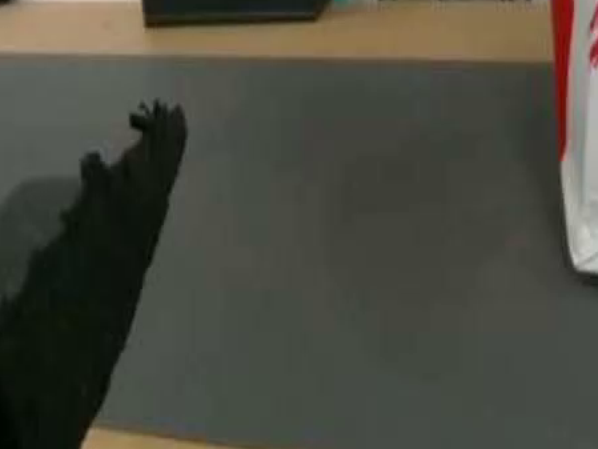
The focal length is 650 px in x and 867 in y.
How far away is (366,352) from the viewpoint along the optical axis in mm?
278

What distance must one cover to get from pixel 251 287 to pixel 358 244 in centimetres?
5.9

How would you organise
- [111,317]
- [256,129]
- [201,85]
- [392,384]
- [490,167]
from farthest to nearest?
[201,85]
[256,129]
[490,167]
[392,384]
[111,317]

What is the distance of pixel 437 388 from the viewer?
25.6 cm

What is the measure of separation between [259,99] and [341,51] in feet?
0.415

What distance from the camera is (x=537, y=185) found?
37.4 cm

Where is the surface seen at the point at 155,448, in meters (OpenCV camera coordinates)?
(-0.051, 0.061, 0.257)

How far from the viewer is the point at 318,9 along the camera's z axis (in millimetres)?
757

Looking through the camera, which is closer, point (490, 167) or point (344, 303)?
point (344, 303)

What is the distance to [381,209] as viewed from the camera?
0.372 meters

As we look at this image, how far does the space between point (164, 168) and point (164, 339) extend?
18.4 cm

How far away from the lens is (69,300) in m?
0.098

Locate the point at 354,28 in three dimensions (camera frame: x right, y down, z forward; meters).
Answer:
(0.063, -0.162, 0.709)

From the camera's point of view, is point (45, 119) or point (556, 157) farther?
point (45, 119)

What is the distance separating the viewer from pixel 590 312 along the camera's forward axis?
27.8 cm

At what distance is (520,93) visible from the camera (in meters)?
0.499

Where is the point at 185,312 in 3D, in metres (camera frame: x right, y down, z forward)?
(-0.050, 0.030, 0.317)

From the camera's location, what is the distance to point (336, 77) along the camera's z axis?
1.868ft

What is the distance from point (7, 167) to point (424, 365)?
331mm

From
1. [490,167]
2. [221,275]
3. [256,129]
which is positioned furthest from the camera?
[256,129]

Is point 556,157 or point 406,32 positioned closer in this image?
point 556,157

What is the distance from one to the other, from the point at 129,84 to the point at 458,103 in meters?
0.294

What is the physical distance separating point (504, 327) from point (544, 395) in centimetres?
3.8
